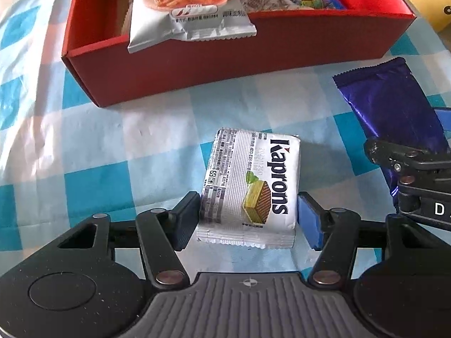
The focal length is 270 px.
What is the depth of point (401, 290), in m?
0.049
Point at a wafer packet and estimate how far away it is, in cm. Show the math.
Pixel: (250, 185)
Edge pixels: (204, 183), (296, 193)
Apparent span = √((296 - 204)² + (193 - 183)²) = 93 px
Physical span ≈ 5.3 cm
Distance from the camera = focal length · physical span / apparent span = 270 · 5.3 / 93 = 15.4 cm
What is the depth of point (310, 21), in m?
0.173
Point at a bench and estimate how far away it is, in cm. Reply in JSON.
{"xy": [54, 125], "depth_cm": 17.8}
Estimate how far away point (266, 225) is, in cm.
14.1
